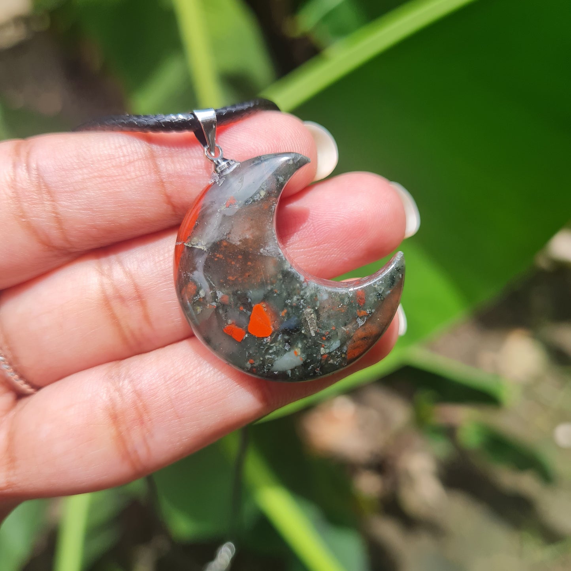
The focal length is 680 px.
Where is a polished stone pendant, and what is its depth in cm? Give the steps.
Location: (268, 283)
Edges: (195, 112), (346, 365)
Apparent span = sqrt((346 - 195)^2 + (365 - 112)^2) = 295 px
Physical span: about 4.2 cm
Depth = focal length * physical span / apparent span = 680 * 4.2 / 295 = 9.7 cm
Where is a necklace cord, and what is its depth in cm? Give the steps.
Location: (176, 119)
Edges: (74, 129), (279, 109)
Apparent span = sqrt((279 - 74)^2 + (129 - 109)^2) = 206 px
Physical span: about 2.9 cm
Depth = focal length * physical span / apparent span = 680 * 2.9 / 206 = 9.6 cm
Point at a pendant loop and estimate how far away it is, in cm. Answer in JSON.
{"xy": [212, 142], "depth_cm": 9.6}
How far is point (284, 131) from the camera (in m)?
0.099
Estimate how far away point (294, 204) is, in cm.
10.2
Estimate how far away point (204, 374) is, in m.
0.102
